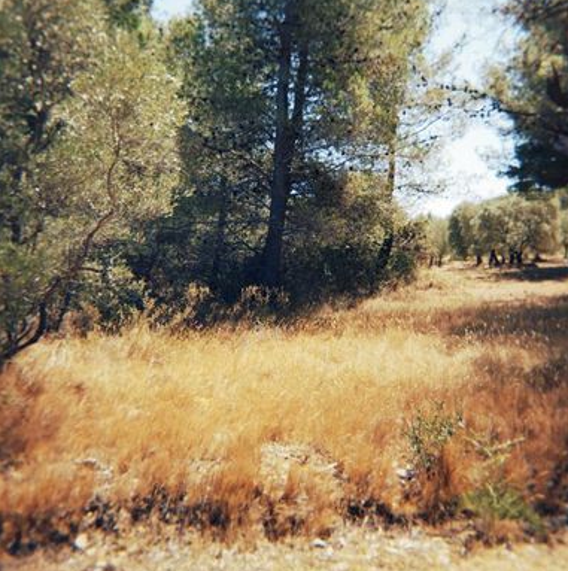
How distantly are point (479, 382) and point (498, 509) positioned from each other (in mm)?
1426

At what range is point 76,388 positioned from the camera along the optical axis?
15.7 feet

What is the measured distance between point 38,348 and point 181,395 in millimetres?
1905

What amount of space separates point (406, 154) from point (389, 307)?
311 cm

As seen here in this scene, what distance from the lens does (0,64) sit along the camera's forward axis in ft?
12.6

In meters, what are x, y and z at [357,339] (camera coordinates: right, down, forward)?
(1.21, 0.83, 6.84)

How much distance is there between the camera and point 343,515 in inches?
157

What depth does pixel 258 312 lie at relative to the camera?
8736 millimetres

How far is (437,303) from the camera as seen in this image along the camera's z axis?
710 cm

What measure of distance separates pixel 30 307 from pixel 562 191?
647 cm

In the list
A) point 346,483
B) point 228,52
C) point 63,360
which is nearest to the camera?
point 346,483

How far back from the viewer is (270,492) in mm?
4048

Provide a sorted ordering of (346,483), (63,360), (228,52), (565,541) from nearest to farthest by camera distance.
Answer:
(565,541) → (346,483) → (63,360) → (228,52)

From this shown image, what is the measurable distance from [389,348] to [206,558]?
3.66 meters

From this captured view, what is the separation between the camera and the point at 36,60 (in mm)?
4136

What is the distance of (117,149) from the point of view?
5249mm

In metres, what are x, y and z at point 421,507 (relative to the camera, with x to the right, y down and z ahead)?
(1.25, 1.97, 3.95)

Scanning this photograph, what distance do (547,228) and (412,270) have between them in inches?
139

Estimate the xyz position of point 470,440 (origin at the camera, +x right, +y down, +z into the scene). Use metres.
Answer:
(1.81, 1.46, 4.11)

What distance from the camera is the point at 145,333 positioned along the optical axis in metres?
6.50

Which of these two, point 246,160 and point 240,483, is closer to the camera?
point 240,483

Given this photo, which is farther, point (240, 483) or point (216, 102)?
point (216, 102)

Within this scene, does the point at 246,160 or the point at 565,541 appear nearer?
the point at 565,541
